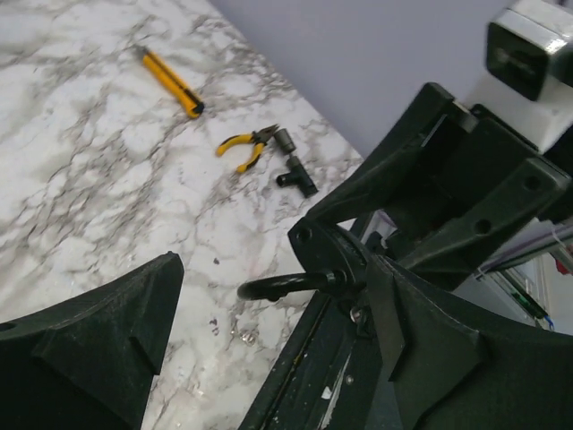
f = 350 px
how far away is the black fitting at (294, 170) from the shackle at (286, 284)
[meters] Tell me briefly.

0.44 m or so.

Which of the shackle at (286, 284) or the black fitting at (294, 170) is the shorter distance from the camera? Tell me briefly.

That's the shackle.

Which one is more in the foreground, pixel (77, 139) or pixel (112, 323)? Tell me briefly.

Pixel (112, 323) is closer.

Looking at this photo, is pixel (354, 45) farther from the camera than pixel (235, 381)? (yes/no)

yes

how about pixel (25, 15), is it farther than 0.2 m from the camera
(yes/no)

yes

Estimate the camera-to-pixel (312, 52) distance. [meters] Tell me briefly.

0.73 m or so.

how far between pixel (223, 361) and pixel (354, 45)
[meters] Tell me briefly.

I'd say 0.62 m.

